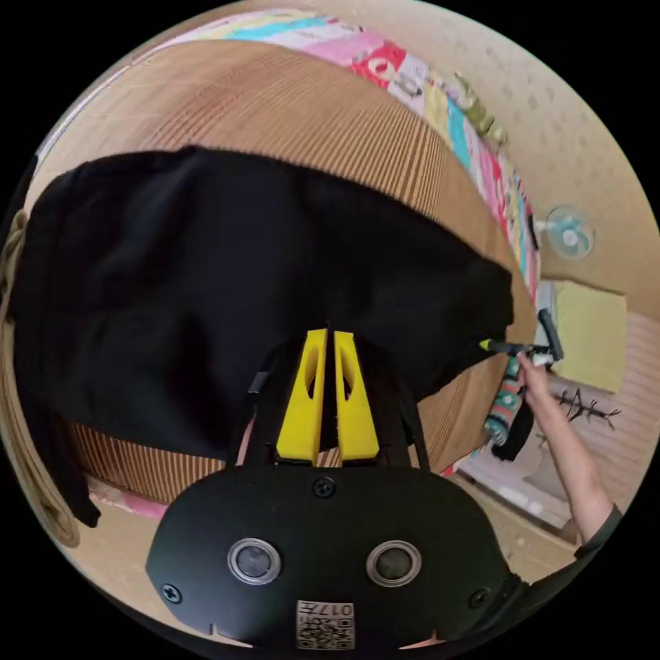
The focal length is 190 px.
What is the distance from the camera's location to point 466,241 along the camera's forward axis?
30.4 centimetres
